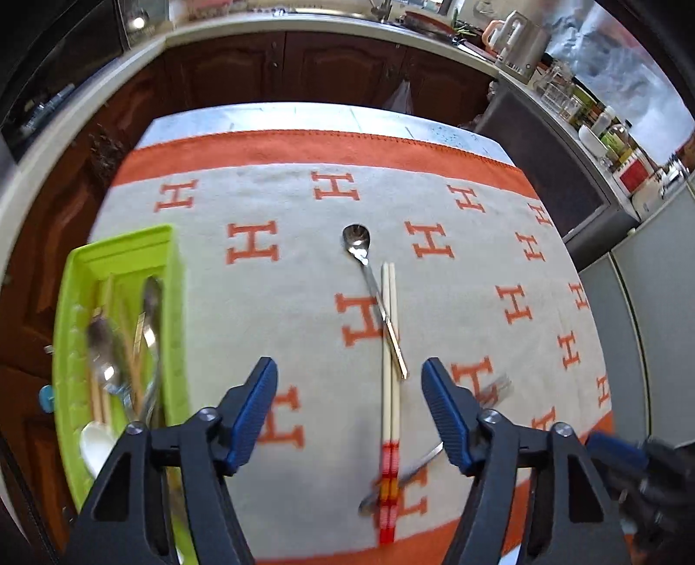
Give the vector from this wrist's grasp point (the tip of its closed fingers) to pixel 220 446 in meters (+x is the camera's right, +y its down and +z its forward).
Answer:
(-0.038, 0.011, -0.066)

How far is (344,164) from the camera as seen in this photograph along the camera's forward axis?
0.291 metres

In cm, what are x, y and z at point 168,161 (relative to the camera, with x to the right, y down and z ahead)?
(-22.3, -16.8, 25.0)

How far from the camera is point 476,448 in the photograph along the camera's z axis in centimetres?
6.4

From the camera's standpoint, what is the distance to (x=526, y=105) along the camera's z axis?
0.544 metres

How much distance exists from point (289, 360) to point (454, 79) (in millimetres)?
1017

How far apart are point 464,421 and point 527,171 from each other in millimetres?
899

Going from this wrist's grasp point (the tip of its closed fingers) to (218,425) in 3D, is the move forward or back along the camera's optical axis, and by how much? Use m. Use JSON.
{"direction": "back", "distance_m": 0.060}

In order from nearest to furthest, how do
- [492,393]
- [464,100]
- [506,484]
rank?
1. [506,484]
2. [492,393]
3. [464,100]

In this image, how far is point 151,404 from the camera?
5.35 inches

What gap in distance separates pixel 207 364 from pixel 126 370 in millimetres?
69

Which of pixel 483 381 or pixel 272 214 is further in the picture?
pixel 272 214

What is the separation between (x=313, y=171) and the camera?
0.277 meters

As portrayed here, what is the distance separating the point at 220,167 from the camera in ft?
0.844

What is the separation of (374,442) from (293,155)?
307mm

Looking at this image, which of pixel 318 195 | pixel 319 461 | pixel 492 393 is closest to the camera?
pixel 319 461

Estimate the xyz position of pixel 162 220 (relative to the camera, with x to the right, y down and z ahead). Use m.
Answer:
(-0.187, -0.076, 0.218)

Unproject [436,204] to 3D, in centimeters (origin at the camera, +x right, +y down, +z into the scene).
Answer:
(10.7, -10.7, 29.2)

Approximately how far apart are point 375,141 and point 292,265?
230 mm

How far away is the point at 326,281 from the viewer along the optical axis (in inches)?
8.86

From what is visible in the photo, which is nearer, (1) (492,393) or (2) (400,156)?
(1) (492,393)

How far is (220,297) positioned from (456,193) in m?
0.304

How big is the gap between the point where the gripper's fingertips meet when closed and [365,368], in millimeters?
75

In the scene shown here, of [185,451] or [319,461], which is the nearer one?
[185,451]

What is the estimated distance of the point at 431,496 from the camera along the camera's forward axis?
164 millimetres

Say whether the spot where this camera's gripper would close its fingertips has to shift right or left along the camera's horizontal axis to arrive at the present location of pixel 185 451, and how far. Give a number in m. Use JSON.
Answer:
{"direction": "left", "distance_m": 0.045}

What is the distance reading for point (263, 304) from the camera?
8.11 inches
